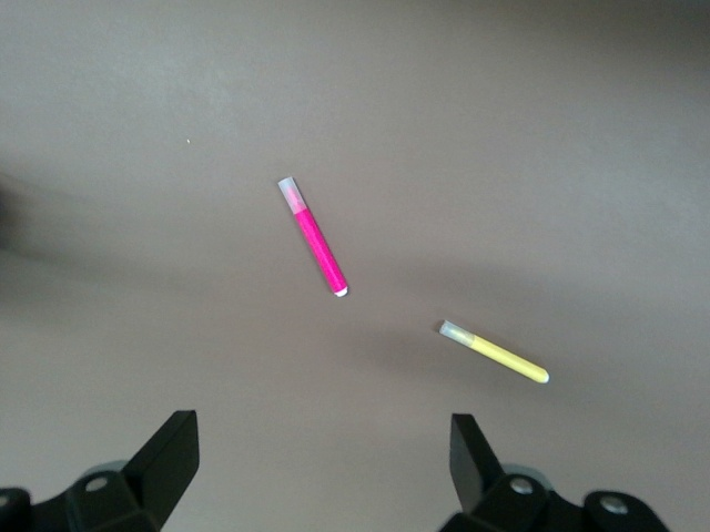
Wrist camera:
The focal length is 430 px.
gripper advance to level with the yellow pen (m): 0.293
